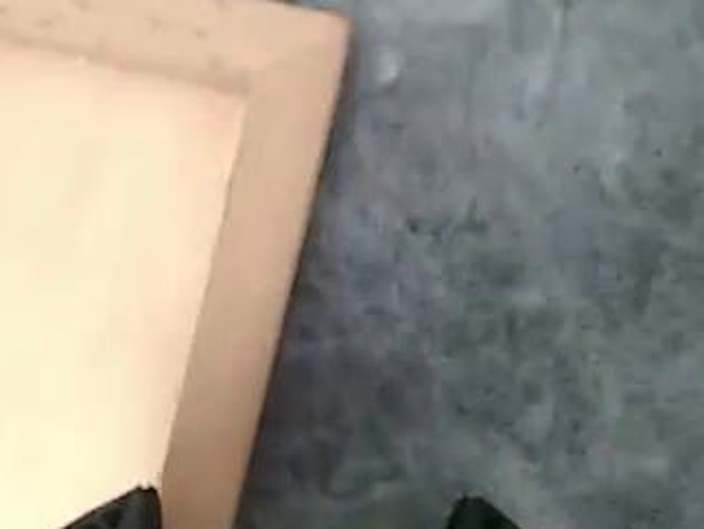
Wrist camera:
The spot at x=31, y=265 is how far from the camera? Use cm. Close to 12.7 centimetres.
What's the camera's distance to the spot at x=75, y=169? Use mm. The camera is 127 millimetres from the spot at x=75, y=169.
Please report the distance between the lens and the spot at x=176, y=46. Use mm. 122 millimetres from the camera.
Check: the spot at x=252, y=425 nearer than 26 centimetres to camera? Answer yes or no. yes
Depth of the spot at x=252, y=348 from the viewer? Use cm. About 12.4 centimetres.
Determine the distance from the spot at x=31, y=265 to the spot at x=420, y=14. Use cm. Straight line: 5.9 centimetres.
